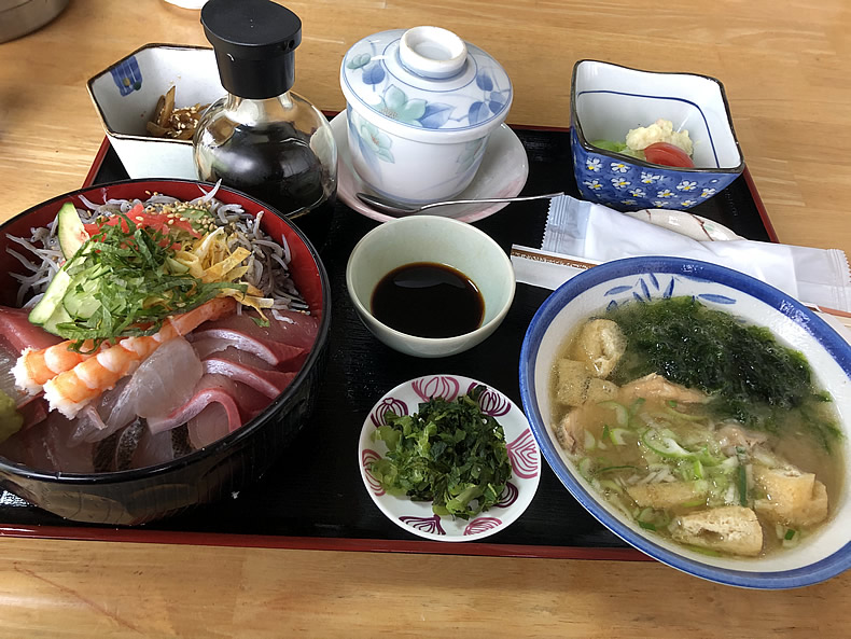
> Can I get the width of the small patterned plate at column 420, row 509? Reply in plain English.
I'd estimate 0.085 metres.
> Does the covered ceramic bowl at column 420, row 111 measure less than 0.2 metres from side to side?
Yes
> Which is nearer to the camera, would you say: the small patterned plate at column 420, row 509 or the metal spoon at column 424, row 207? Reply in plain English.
The small patterned plate, I think.
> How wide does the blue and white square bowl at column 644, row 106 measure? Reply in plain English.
Roughly 0.089 metres.
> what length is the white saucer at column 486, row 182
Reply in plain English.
I'd say 0.116 metres.
